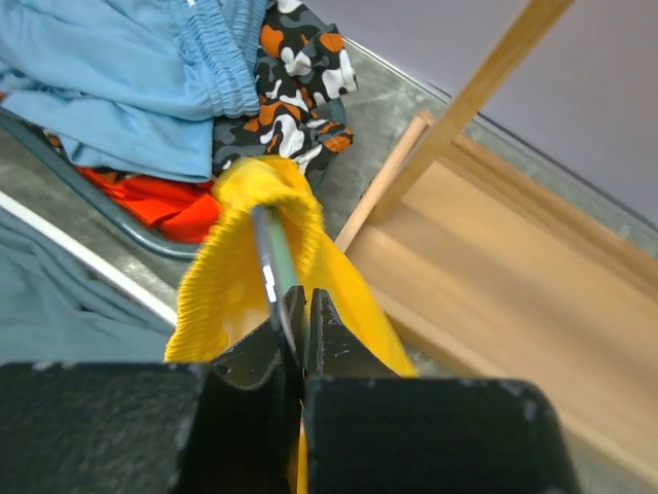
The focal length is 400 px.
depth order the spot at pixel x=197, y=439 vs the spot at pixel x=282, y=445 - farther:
The spot at pixel x=282, y=445.
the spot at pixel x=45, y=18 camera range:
0.339 m.
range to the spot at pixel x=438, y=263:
0.462 m.
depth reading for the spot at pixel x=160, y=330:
0.305 m.
